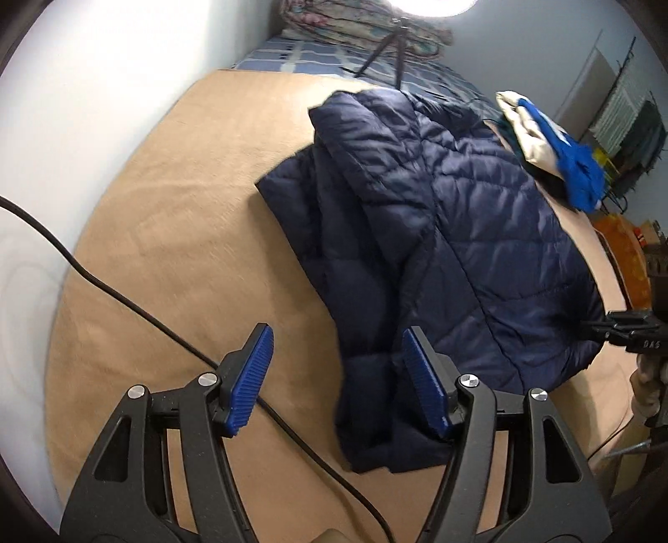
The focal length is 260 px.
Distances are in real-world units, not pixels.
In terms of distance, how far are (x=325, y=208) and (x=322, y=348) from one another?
0.095 meters

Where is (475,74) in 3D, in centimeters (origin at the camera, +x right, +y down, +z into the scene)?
(94.9, -130.8, 118.8)

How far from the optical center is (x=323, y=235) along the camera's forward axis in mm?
177

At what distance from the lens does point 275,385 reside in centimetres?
14.5

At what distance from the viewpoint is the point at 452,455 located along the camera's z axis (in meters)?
0.048

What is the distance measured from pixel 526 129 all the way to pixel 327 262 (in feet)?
1.807

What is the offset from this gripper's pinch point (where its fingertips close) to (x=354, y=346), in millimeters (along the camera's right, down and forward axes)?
(12, 11, 19)

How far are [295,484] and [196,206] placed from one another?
215 millimetres

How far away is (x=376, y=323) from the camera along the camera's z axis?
0.155 metres

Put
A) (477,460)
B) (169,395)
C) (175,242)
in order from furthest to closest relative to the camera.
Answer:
(175,242) → (169,395) → (477,460)

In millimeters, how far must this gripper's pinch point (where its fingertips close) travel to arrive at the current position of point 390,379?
43

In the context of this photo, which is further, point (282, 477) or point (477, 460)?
point (282, 477)

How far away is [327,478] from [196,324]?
128 mm

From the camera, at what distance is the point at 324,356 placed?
6.40 inches

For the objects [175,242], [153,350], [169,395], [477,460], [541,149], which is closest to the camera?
[477,460]

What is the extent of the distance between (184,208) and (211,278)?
72 mm

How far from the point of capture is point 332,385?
0.153 metres

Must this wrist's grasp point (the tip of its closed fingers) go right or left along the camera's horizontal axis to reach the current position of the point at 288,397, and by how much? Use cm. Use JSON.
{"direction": "left", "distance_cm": 2.8}

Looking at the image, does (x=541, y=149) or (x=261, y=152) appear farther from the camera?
(x=541, y=149)

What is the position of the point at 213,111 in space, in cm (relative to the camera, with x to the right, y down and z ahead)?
(-15.8, -20.5, 26.8)

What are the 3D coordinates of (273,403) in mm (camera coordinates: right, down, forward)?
(-36, 81, 139)

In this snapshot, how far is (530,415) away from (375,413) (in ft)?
0.304

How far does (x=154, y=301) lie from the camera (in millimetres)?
151

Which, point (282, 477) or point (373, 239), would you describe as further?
point (373, 239)

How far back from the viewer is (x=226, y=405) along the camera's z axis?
6.4cm

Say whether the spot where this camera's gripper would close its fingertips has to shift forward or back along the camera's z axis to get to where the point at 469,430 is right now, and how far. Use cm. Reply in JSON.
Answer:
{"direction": "back", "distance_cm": 8.0}

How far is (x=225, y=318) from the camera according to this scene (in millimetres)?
158
